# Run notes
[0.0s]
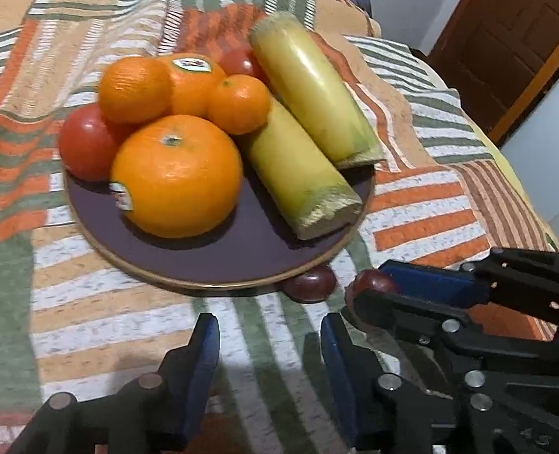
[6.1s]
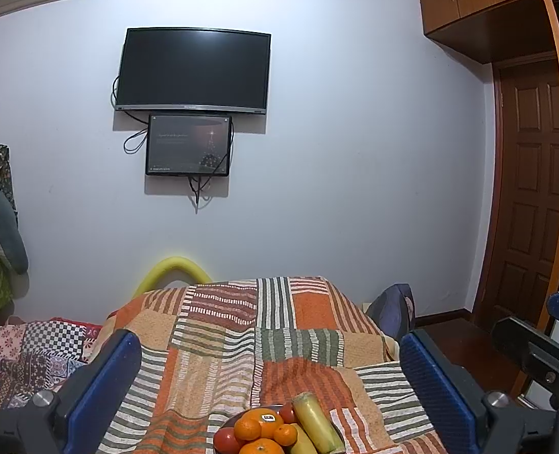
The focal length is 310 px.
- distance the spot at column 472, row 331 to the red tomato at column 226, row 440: 223.7 cm.
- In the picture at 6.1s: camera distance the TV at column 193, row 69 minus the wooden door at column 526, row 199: -32.0 cm.
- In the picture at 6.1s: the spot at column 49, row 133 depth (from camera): 120.9 cm.
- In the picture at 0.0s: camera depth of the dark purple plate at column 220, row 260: 14.4 cm.
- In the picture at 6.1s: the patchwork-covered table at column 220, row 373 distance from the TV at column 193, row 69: 129.4 cm.
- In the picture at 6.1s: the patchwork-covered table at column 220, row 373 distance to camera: 58.1 cm.
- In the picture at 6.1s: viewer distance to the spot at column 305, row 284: 96.9 cm.
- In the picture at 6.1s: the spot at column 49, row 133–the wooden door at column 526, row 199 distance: 284.6 cm.
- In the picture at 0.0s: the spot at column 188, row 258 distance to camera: 14.2 cm.
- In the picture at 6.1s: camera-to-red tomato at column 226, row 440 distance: 35.4 cm.
